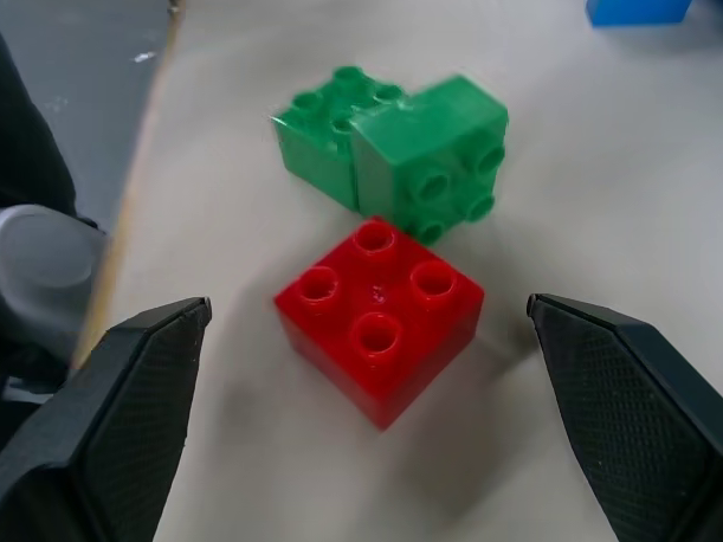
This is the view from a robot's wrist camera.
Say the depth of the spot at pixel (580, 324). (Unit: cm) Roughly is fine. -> ~8 centimetres
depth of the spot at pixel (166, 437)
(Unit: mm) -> ~74 millimetres
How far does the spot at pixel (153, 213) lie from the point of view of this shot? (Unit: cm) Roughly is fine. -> ~14 centimetres
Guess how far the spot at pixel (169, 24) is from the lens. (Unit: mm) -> ~204 millimetres
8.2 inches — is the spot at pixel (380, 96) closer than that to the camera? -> yep
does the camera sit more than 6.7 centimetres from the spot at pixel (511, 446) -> yep
